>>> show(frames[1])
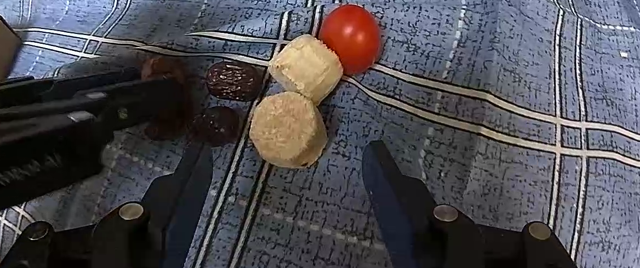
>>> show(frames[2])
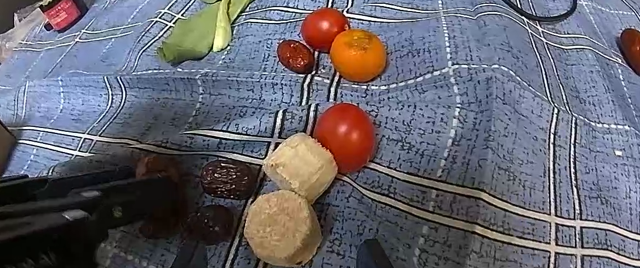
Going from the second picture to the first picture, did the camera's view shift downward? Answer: Yes.
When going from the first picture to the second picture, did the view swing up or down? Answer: Up.
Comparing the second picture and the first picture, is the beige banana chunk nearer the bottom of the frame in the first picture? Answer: No.
